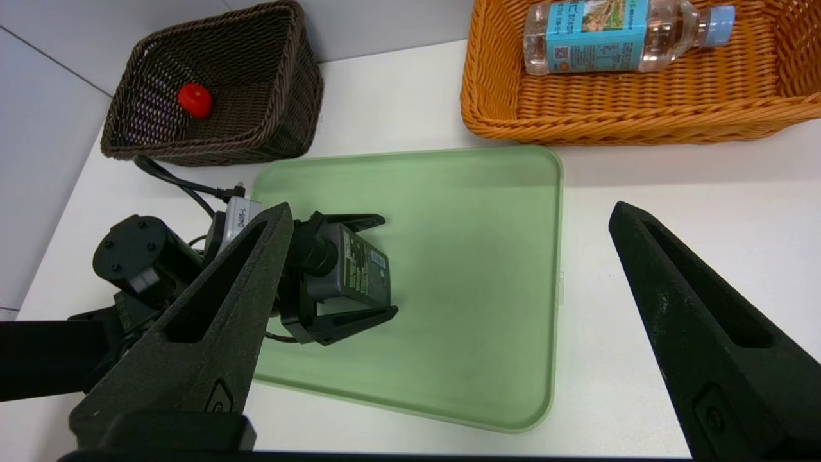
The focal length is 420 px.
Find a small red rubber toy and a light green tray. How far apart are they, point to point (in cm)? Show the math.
Small red rubber toy: at (195, 101), depth ≈ 60.5 cm
Light green tray: at (451, 364), depth ≈ 38.3 cm
Difference across the image ≈ 47.4 cm
Depth difference = 60.5 - 38.3 = 22.2 cm
Distance = √(difference across the image² + depth difference²) = √(47.4² + 22.2²) = 52.3 cm
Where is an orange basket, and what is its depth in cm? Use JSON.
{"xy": [736, 90], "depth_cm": 36.7}
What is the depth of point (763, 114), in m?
0.285
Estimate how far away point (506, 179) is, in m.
0.428
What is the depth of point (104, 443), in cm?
5.6
